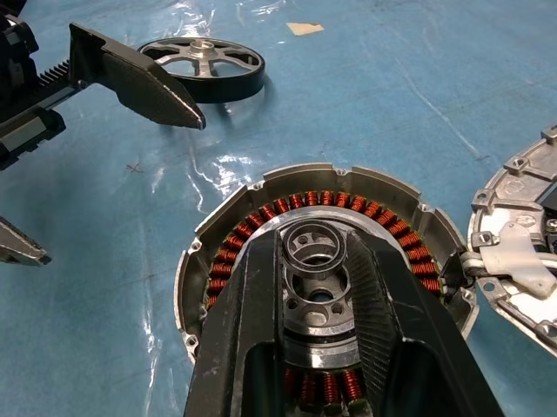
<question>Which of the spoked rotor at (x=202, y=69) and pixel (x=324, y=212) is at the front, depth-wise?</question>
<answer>Pixel (x=324, y=212).</answer>
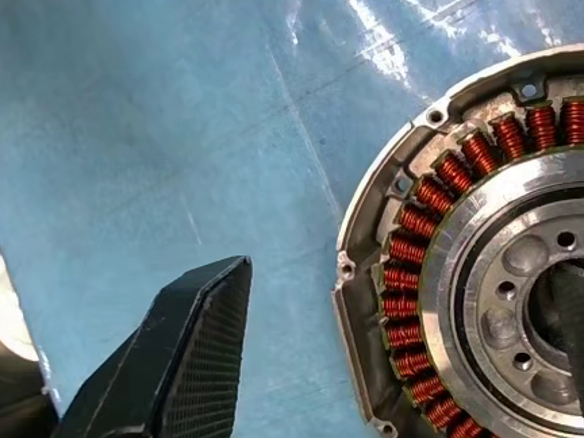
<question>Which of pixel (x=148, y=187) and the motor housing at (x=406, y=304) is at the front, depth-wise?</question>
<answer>The motor housing at (x=406, y=304).</answer>
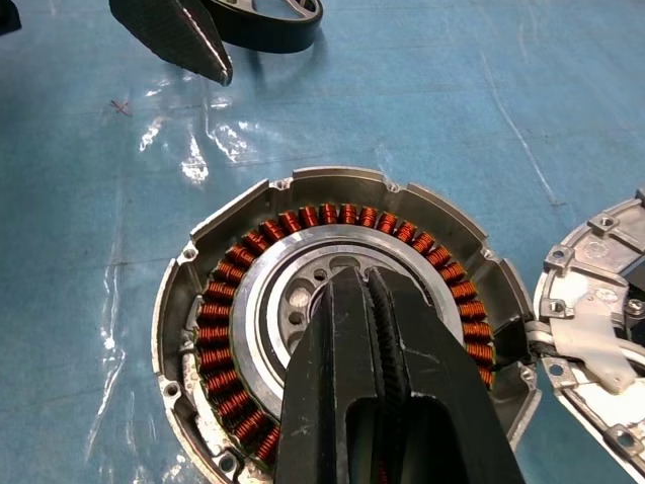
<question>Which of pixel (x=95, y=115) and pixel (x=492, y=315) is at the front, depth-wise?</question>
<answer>Pixel (x=492, y=315).</answer>
